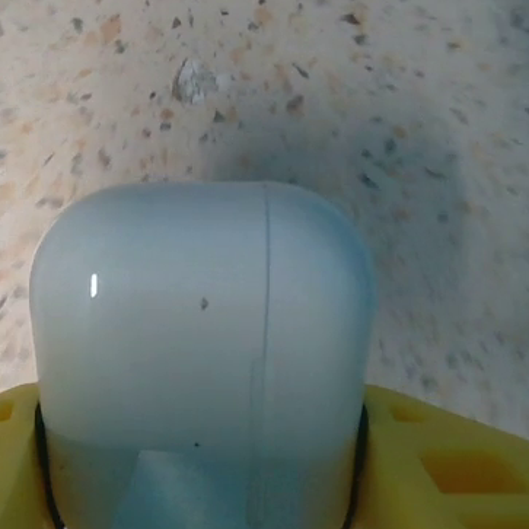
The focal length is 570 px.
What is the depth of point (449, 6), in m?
0.108
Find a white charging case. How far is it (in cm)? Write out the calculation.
Pixel: (200, 311)
Edge pixels: (38, 367), (365, 367)
Span in the image = 365 - 38 = 327 px
Actual span ≈ 4.0 cm
Depth = focal length · actual span / span in the image = 570 · 4.0 / 327 = 7.0 cm
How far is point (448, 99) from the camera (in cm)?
11.2
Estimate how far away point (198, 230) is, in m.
0.066
